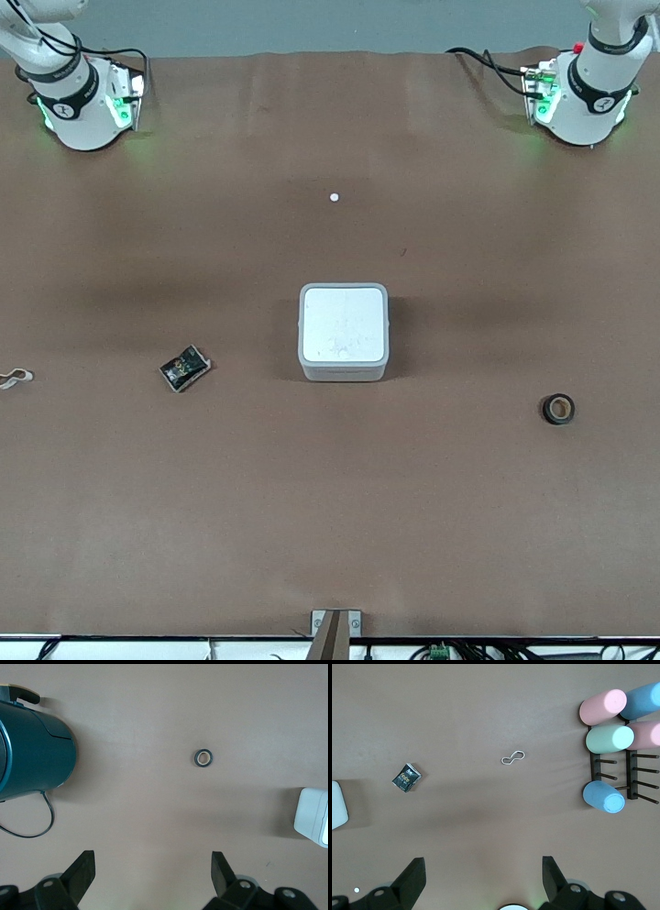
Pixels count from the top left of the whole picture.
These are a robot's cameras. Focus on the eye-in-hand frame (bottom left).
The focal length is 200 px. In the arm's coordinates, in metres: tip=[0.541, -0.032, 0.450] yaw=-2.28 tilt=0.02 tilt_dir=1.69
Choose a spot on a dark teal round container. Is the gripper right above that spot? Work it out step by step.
Dark teal round container: pixel (30, 756)
Spot straight below the gripper: (164, 793)
Error right in the picture ≈ -0.264 m
Error up in the picture ≈ 0.110 m
Picture right, in the arm's axes = (cos(yaw), sin(yaw)) = (cos(-2.28), sin(-2.28)) = (-0.651, -0.759)
Picture up, in the arm's axes = (-sin(yaw), cos(yaw)) = (0.759, -0.651)
Move = error right × picture right + error up × picture up = -0.264 × (-0.651, -0.759) + 0.110 × (0.759, -0.651) = (0.255, 0.129) m
New position = tip + move = (0.541, -0.032) + (0.255, 0.129) = (0.796, 0.097) m
Length of the move = √(0.255² + 0.129²) = 0.286 m
Lined up (within 0.02 m)? 0.286 ≥ 0.02, so no
